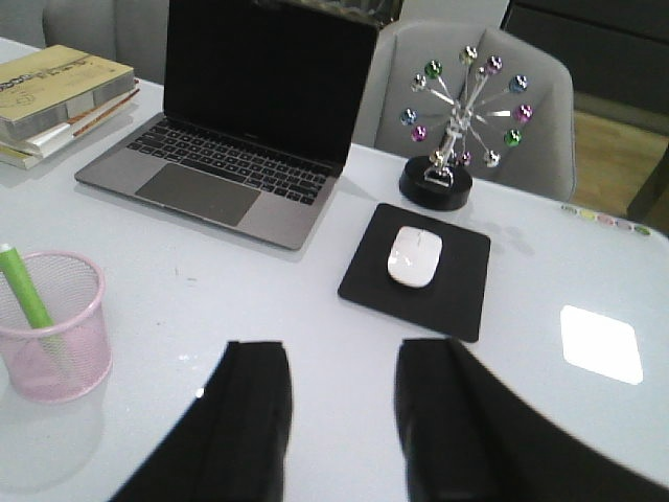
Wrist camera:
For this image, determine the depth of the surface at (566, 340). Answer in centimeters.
Roughly 59.4 cm
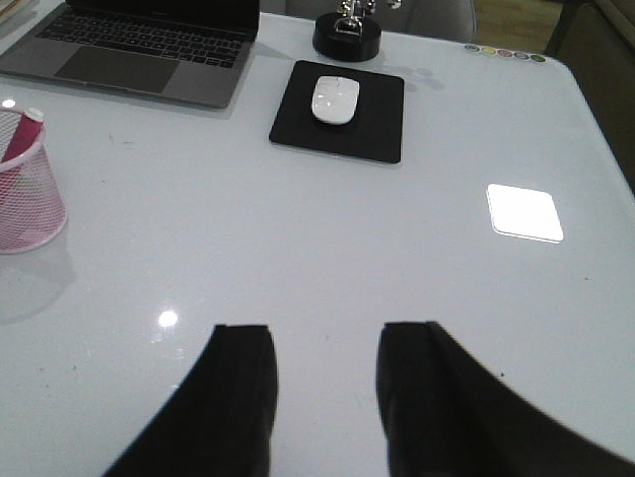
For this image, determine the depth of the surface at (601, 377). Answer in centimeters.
Roughly 43.9 cm
